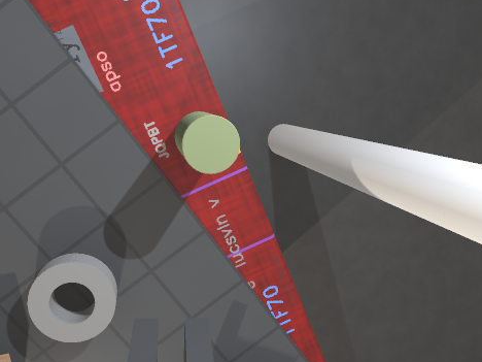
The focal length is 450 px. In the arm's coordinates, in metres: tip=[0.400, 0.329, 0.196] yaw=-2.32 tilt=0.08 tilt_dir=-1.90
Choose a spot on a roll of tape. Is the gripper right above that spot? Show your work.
Roll of tape: at (63, 318)
Where the gripper would land: (154, 205)
Error right in the image: about -0.066 m
Error up in the image: about -0.082 m
Image right, in the arm's axes = (cos(yaw), sin(yaw)) = (cos(-2.32), sin(-2.32)) = (-0.681, -0.732)
Image up, in the arm's axes = (-sin(yaw), cos(yaw)) = (0.732, -0.681)
Move = error right * image right + error up * image up = -0.066 * (-0.681, -0.732) + (-0.082) * (0.732, -0.681) = (-0.015, 0.104) m
Target = tip + move = (0.400, 0.329) + (-0.015, 0.104) = (0.385, 0.433) m
Distance to move = sqrt((-0.015)^2 + 0.104^2) = 0.105 m
Lined up (within 0.02 m)? 0.105 >= 0.02, so no
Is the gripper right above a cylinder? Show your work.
Cylinder: at (207, 141)
Where the gripper would land: (154, 205)
Error right in the image: about 0.030 m
Error up in the image: about 0.053 m
Image right, in the arm's axes = (cos(yaw), sin(yaw)) = (cos(-2.32), sin(-2.32)) = (-0.681, -0.732)
Image up, in the arm's axes = (-sin(yaw), cos(yaw)) = (0.732, -0.681)
Move = error right * image right + error up * image up = 0.030 * (-0.681, -0.732) + 0.053 * (0.732, -0.681) = (0.018, -0.058) m
Target = tip + move = (0.400, 0.329) + (0.018, -0.058) = (0.418, 0.271) m
Distance to move = sqrt(0.018^2 + (-0.058)^2) = 0.061 m
Lined up (within 0.02 m)? 0.061 >= 0.02, so no
